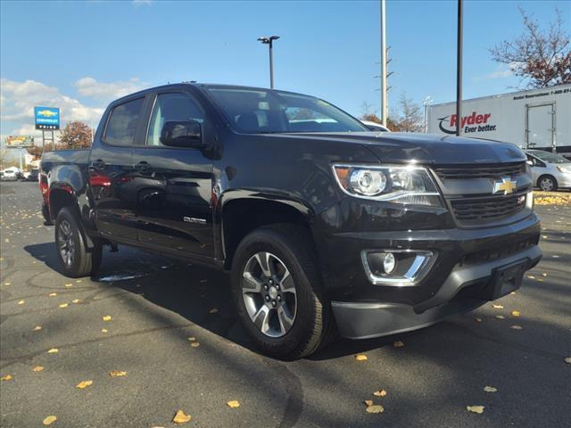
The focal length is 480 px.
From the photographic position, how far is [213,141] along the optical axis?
3.55m

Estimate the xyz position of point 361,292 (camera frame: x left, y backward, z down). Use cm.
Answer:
(-42, -269, 43)

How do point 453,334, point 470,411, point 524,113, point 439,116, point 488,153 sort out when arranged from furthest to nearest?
point 439,116, point 524,113, point 453,334, point 488,153, point 470,411

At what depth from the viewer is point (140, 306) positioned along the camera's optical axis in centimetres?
470

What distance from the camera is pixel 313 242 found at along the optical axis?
2955 millimetres

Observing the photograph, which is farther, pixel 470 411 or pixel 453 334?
pixel 453 334

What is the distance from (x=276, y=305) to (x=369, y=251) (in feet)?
2.88

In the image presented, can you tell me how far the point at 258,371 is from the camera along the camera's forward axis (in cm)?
312

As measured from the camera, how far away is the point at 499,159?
3.04 metres

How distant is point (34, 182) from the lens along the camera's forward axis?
61906mm

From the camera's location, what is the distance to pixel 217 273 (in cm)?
590

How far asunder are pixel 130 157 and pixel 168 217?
0.82 meters

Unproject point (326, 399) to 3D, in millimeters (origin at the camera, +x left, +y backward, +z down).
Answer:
(-228, -2725, 1045)

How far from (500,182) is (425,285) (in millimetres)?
920

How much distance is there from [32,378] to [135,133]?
2.33 m

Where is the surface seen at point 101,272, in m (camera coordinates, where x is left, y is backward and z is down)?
(2.39, -6.30, 0.76)

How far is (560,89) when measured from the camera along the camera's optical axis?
644 inches

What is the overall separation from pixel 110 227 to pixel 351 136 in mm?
2927

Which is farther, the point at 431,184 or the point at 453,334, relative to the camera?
the point at 453,334

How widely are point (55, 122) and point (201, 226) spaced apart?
83.4 m

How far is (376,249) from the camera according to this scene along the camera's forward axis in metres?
2.62

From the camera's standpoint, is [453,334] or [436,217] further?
[453,334]

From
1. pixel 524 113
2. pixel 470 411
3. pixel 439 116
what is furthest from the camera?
pixel 439 116
